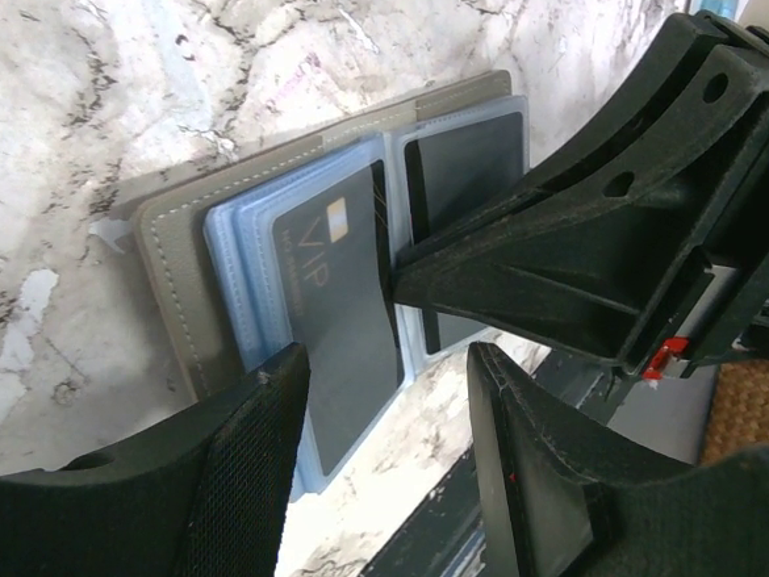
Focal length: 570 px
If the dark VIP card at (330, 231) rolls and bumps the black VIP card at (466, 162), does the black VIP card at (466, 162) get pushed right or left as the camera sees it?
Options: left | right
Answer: right
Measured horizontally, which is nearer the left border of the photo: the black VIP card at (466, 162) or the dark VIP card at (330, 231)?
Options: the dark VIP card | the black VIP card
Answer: the dark VIP card
